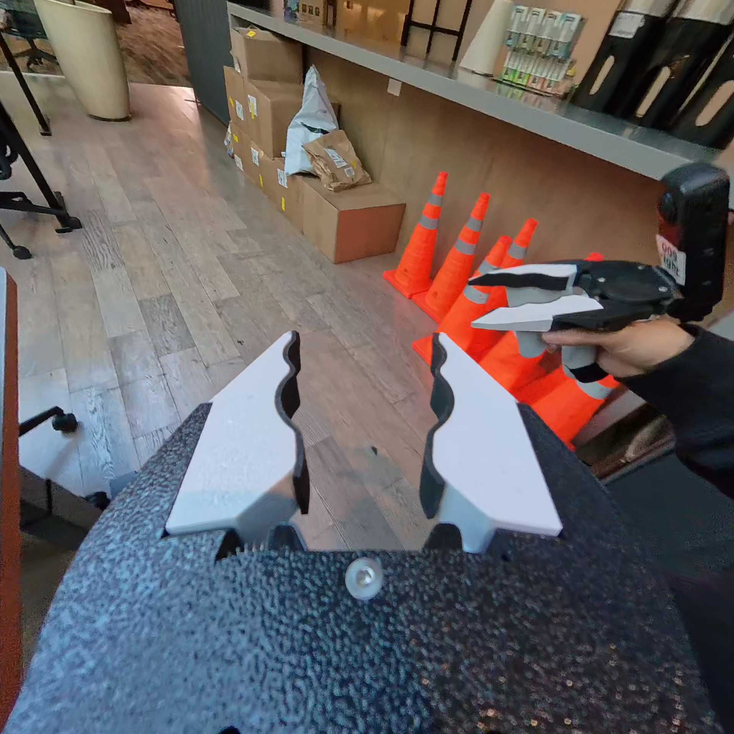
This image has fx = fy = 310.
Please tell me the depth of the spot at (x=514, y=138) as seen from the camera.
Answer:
The depth is 150.8 centimeters.
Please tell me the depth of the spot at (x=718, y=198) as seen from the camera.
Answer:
The depth is 20.9 centimeters.
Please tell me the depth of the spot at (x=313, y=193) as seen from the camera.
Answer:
The depth is 210.2 centimeters.
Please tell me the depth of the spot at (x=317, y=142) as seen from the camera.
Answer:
The depth is 213.1 centimeters.
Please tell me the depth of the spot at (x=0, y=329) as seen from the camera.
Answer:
The depth is 51.4 centimeters.
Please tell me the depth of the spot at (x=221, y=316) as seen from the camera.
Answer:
The depth is 169.4 centimeters.
